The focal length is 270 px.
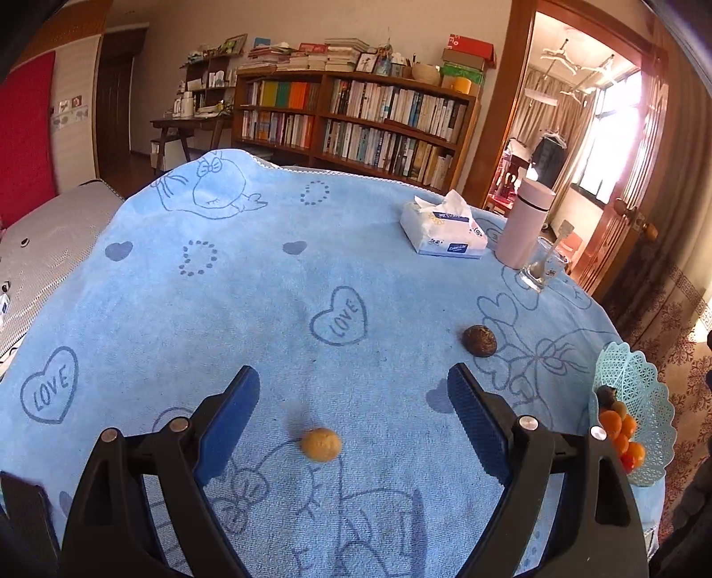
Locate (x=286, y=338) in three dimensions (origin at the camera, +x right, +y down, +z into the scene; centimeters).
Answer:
(-6.2, 4.1, 24.5)

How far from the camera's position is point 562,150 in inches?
117.18

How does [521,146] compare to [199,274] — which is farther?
[521,146]

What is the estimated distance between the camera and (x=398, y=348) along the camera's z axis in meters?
0.26

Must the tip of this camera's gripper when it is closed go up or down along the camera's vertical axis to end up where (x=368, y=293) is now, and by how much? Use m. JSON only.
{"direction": "up", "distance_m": 0.035}

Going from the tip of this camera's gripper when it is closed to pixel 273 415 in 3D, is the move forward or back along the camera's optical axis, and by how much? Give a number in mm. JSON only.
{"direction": "forward", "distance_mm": 58}

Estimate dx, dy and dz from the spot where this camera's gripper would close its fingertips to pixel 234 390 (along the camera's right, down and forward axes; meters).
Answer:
(-0.043, 0.001, -0.042)

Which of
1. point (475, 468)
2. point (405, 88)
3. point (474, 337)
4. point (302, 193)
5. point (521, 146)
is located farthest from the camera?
point (521, 146)

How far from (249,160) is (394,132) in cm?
104.8

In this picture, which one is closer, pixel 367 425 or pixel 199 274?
pixel 367 425

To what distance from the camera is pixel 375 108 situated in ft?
3.93

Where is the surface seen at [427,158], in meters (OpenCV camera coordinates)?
(0.364, -0.664, 1.202)

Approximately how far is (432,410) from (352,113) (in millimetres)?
1516

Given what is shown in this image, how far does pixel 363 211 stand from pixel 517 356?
327 mm

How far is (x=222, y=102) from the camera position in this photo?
179.0cm

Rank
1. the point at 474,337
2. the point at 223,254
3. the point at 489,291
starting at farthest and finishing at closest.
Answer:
the point at 489,291 → the point at 223,254 → the point at 474,337

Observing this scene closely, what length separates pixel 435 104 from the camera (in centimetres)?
104.5

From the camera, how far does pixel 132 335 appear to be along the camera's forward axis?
0.19 meters

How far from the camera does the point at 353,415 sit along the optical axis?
20.3 cm

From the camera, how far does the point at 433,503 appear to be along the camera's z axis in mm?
154

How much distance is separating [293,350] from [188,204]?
264 millimetres

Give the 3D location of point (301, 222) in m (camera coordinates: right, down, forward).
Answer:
(-0.077, -0.107, 0.397)

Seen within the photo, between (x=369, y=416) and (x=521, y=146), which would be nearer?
(x=369, y=416)

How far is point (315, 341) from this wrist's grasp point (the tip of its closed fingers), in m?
0.12

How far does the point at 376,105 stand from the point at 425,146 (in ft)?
1.15

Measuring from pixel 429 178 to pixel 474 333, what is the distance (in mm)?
1177

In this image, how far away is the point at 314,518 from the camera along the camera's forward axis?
135mm
